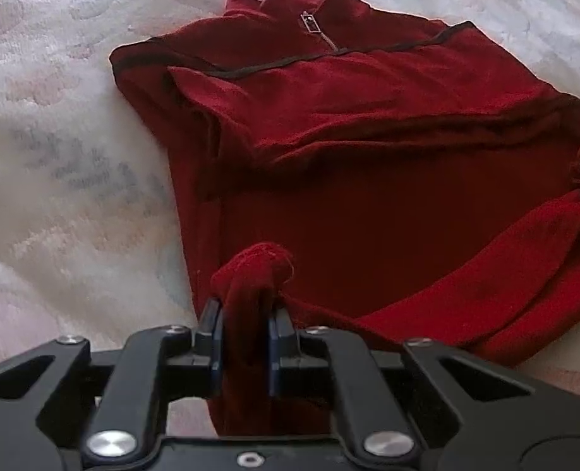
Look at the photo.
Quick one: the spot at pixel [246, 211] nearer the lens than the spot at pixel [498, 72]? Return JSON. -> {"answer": true}
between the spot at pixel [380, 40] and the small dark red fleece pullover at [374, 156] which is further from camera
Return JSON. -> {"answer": "spot at pixel [380, 40]"}
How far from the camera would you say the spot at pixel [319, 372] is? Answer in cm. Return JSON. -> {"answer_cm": 9.9}
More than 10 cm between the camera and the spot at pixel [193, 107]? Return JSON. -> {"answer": true}
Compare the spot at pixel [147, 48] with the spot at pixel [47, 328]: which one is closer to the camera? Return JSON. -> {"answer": "spot at pixel [47, 328]"}
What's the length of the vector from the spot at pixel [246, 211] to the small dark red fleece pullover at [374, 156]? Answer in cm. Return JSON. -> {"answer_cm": 10.2}
